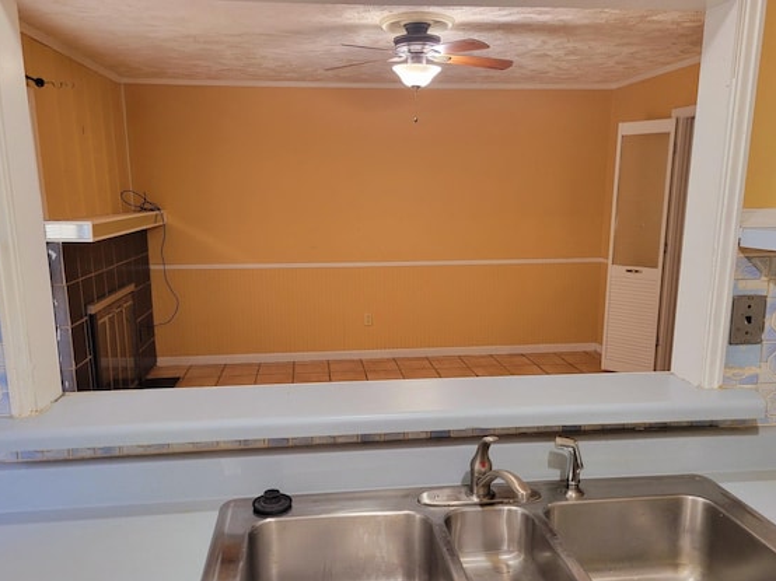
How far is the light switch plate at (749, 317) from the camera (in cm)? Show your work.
Endpoints: (747, 294), (747, 345)
Real span: about 11.3 cm
Span in the image = 345 - 294 = 51 px
Focal length: about 630 px
Depth = focal length * real span / span in the image = 630 * 11.3 / 51 = 139.6 cm
